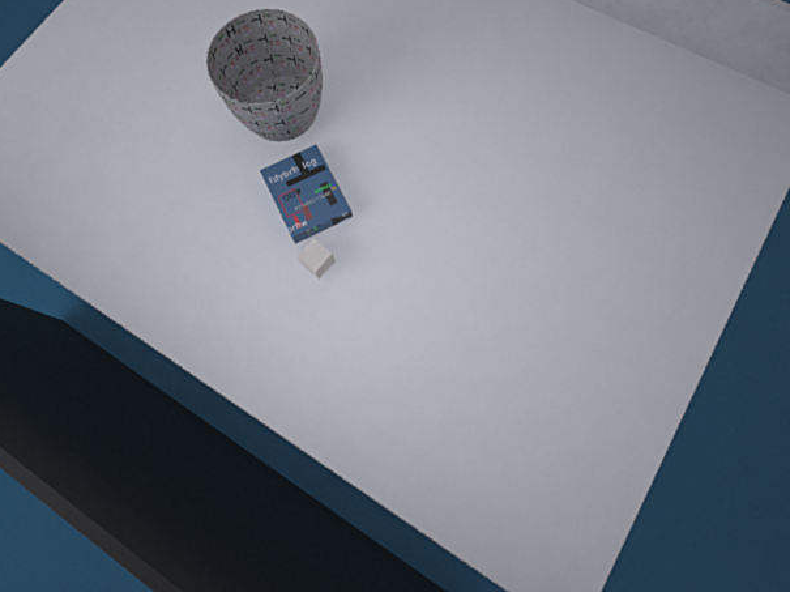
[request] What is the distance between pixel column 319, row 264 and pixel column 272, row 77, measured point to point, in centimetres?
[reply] 48.4
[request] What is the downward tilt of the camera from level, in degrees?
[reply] 75
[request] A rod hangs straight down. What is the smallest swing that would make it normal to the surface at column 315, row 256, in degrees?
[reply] 0
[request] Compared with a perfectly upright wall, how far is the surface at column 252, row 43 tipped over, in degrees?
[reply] 6
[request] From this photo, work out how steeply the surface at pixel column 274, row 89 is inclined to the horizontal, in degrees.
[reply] 0
